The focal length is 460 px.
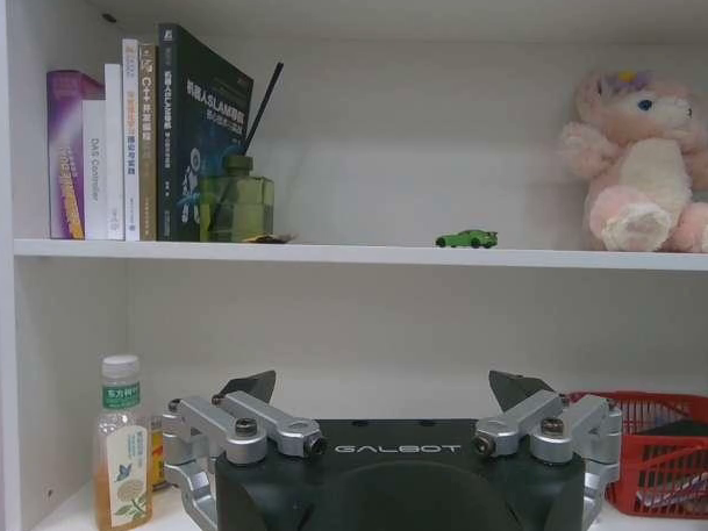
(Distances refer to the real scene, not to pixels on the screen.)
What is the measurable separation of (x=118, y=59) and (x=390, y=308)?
1.889 feet

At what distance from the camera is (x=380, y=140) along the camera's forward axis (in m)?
0.73

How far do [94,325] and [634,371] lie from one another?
850 mm

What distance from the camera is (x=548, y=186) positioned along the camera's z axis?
28.85 inches

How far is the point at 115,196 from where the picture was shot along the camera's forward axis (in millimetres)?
559

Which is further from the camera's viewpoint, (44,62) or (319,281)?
(319,281)

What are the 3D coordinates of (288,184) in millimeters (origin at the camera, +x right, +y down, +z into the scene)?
(-105, -131, 742)

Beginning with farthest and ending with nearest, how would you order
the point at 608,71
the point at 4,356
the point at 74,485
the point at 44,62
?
the point at 608,71, the point at 74,485, the point at 44,62, the point at 4,356

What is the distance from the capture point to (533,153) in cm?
73.1

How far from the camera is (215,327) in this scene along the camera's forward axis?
0.75 meters

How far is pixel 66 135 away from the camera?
0.56 m

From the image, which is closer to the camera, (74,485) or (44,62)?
(44,62)

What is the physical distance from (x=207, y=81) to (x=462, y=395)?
0.61m

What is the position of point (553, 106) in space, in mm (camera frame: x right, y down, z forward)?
(318, -253, 725)

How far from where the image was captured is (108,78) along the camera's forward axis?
0.55 m

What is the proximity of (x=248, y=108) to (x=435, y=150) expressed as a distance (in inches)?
11.95

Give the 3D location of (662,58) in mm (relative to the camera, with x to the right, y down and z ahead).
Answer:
(484, -326, 714)

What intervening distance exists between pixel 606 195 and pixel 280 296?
0.49m

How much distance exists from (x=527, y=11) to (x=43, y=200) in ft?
2.21

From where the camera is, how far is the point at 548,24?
661mm

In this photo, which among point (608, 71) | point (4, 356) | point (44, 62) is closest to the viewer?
point (4, 356)

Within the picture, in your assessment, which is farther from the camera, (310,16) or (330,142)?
(330,142)

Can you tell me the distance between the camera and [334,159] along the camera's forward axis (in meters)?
0.74
